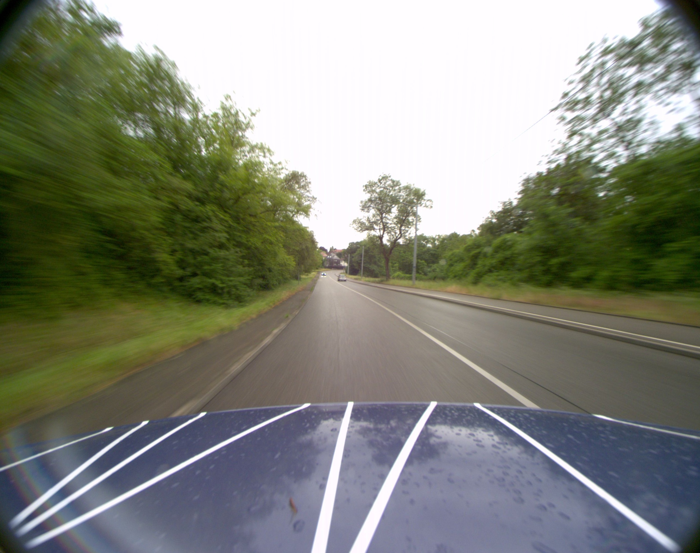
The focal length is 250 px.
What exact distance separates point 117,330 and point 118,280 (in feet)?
10.2

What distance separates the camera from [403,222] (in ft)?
120

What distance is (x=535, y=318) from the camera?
769 centimetres

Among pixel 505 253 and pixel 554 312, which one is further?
pixel 505 253

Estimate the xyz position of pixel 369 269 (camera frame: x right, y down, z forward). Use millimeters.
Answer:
(4821, -2634, 64408)

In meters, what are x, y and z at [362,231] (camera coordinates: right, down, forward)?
(1.62, -7.37, 37.63)

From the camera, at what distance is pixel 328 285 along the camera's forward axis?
3649cm

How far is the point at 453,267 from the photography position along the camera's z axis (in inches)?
1073

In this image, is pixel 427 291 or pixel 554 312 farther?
pixel 427 291

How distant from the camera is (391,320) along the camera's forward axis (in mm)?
8837

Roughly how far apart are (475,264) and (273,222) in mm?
17675

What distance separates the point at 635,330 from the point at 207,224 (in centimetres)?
1534

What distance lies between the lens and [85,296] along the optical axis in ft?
21.3

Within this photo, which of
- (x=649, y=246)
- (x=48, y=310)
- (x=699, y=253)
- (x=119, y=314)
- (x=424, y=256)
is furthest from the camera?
(x=424, y=256)

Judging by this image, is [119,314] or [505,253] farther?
[505,253]

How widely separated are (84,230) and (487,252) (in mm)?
22333

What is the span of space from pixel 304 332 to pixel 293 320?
174 centimetres

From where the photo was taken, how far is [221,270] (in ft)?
39.6

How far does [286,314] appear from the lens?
397 inches

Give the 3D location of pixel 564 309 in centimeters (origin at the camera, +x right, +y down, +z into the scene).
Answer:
(821, 118, 945)

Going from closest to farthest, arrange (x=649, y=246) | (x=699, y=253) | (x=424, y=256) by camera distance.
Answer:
(x=699, y=253)
(x=649, y=246)
(x=424, y=256)

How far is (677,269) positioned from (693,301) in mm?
1118

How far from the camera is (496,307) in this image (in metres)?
10.4
